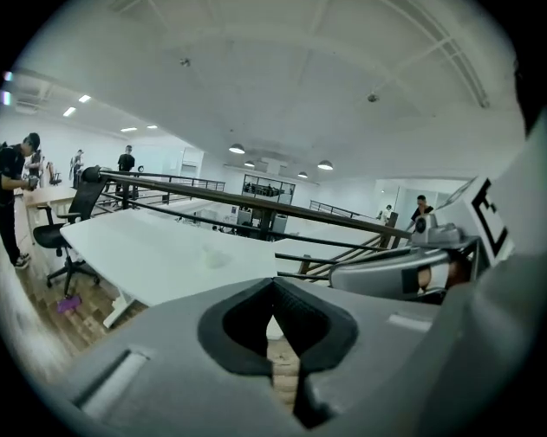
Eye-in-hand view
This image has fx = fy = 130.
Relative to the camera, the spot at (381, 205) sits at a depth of 12 feet.
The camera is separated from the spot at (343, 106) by 7 feet.
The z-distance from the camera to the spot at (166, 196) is 10 feet.
